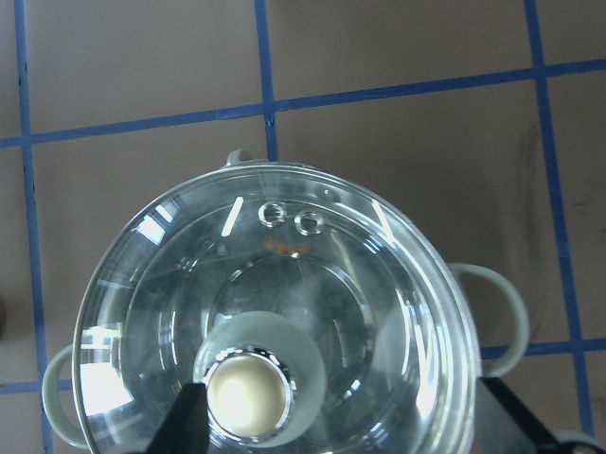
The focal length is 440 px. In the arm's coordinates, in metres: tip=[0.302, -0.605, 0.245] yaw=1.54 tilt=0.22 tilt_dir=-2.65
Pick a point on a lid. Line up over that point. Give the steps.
Lid: at (272, 273)
Going straight down, the gripper lands at: (347, 330)
Offset right in the image ~ -0.055 m
Offset up in the image ~ 0.040 m
Image right, in the arm's axes = (cos(yaw), sin(yaw)) = (cos(1.54), sin(1.54)) = (0.031, 1.000)
Image up, in the arm's axes = (-sin(yaw), cos(yaw)) = (-1.000, 0.031)
Move = offset right * image right + offset up * image up = -0.055 * (0.031, 1.000) + 0.040 * (-1.000, 0.031) = (-0.042, -0.054) m
New position = tip + move = (0.302, -0.605) + (-0.042, -0.054) = (0.260, -0.659) m
Distance to move = sqrt((-0.042)**2 + (-0.054)**2) = 0.068 m
Lined up before moving (within 0.02 m)? 0.068 >= 0.02, so no
